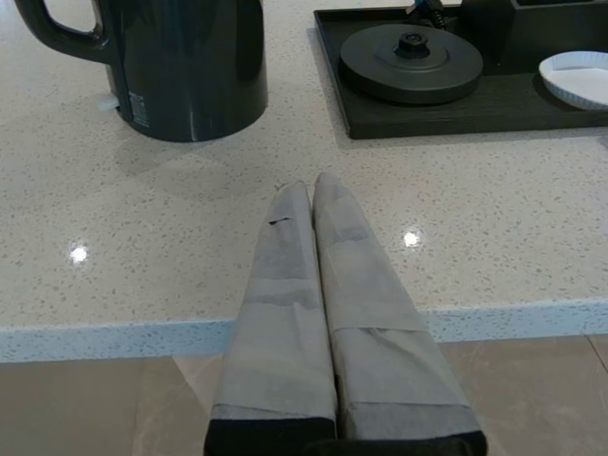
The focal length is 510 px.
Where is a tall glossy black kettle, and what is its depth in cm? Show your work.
Position in the image: (174, 40)
Edge pixels: (39, 39), (263, 39)
Apparent size = 263 - 39 = 224 px
True size ≈ 16.7 cm
Distance = focal length * true size / apparent size = 510 * 16.7 / 224 = 38.0 cm
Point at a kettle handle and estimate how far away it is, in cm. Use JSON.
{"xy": [85, 45], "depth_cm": 36.1}
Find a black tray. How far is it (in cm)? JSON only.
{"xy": [510, 104], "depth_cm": 46.8}
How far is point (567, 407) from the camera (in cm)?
113.6
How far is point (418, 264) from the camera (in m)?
0.340
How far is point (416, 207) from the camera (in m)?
0.379
